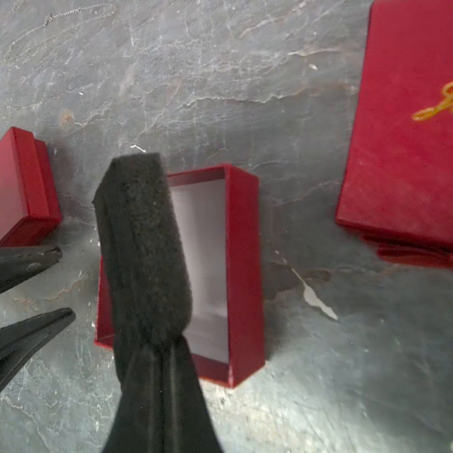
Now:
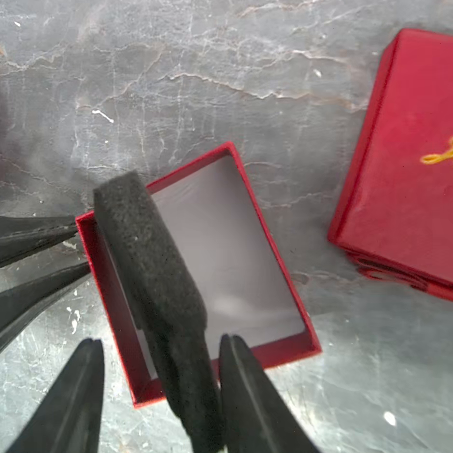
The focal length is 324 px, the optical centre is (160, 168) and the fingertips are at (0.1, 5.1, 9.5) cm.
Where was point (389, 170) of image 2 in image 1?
[380, 136]
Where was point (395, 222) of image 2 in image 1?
[394, 189]
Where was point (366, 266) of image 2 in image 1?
[380, 249]
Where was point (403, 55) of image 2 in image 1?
[377, 22]
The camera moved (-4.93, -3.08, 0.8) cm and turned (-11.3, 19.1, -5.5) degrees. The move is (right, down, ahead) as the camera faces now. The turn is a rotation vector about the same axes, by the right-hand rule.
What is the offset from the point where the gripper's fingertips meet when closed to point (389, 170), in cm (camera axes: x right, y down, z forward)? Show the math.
Same point in image 1: (380, 136)
Lens distortion: small
Corrected for the turn = (380, 136) rotated by (11.3, -19.1, 5.5) degrees = (256, 93)
Shift in x = 256 - 389 = -133 px
Pixels from centre = 256 - 160 = 96 px
Depth = (focal length * move right - pixels from centre * move ahead) / shift = (324 * (-4.93) - 96 * 0.8) / (-133) = (-1597.32 - 76.8) / (-133) = -1674.12 / (-133) = 12.6 cm
Right of the camera = (x - centre x) * depth / focal length = (389 - 160) * 12.6 / 324 = 8.9 cm
Down from the camera = (y - centre y) * depth / focal length = (170 - 168) * 12.6 / 324 = 0.1 cm
Offset = (right, down, depth) - fingertips = (8.9, 0.1, 12.6) - (0.1, 5.1, 9.5) = (8.8, -5.0, 3.1) cm
Would closing now pinch that exact spot? no
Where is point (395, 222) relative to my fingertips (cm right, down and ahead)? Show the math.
Same point in image 1: (394, 189)
Lens distortion: small
Corrected for the turn = (394, 189) rotated by (11.3, -19.1, 5.5) degrees = (258, 140)
Shift in x = 258 - 395 = -137 px
Pixels from centre = 258 - 160 = 98 px
Depth = (focal length * move right - pixels from centre * move ahead) / shift = (324 * (-4.93) - 98 * 0.8) / (-137) = (-1597.32 - 78.4) / (-137) = -1675.72 / (-137) = 12.2 cm
Right of the camera ~ 8.9 cm
Down from the camera ~ 1.9 cm
Offset = (right, down, depth) - fingertips = (8.9, 1.9, 12.2) - (0.1, 5.1, 9.5) = (8.8, -3.2, 2.7) cm
Would closing now pinch that exact spot? no
